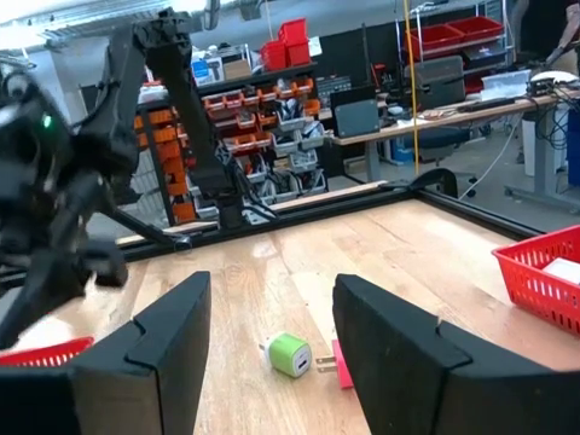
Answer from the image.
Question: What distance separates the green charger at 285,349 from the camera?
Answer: About 0.359 m.

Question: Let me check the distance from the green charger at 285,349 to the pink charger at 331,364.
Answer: About 0.045 m.

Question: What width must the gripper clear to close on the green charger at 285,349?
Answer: About 0.043 m.

